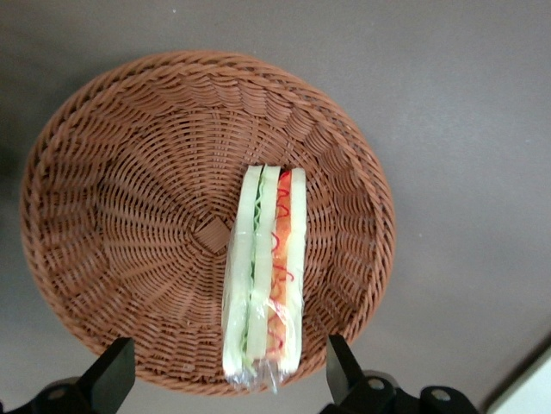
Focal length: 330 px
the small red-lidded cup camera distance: No small red-lidded cup visible
basket pixel: 103,216
sandwich in frame: Yes
